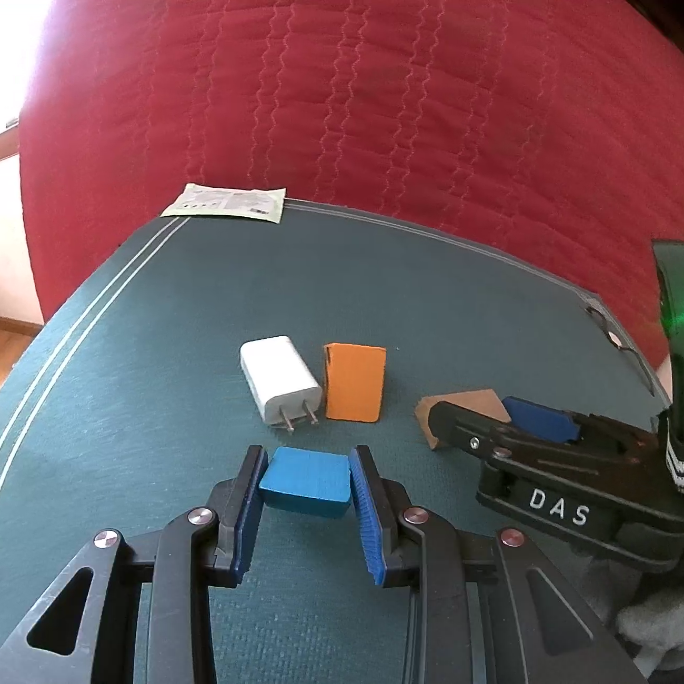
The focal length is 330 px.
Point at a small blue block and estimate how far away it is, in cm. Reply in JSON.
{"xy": [304, 481], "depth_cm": 9.8}
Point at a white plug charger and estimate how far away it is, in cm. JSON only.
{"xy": [279, 379], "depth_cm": 15.5}
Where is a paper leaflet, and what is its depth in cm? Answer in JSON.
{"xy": [225, 203], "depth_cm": 35.0}
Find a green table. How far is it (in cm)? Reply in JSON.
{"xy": [414, 295], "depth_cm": 27.7}
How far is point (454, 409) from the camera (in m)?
0.143
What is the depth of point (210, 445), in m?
0.149
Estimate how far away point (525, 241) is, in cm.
42.7
